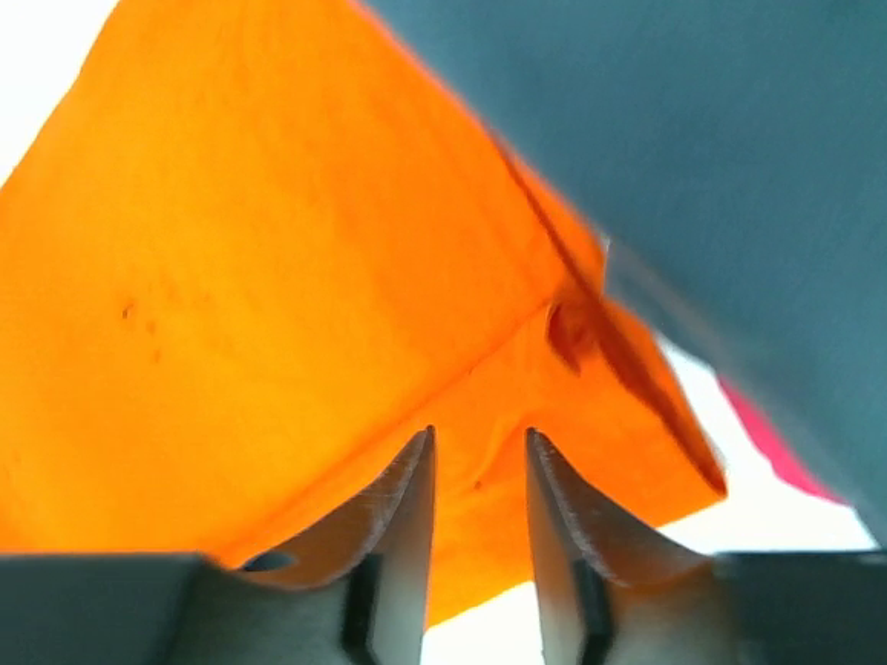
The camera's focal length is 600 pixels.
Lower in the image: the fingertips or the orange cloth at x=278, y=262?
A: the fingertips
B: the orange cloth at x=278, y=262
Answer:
A
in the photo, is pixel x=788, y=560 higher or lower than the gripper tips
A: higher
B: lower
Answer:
B
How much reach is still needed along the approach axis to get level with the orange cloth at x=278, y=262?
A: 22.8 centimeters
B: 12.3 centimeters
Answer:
B
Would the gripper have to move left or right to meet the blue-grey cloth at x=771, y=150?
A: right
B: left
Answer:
A
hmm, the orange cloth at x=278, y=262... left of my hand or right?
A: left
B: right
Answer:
A
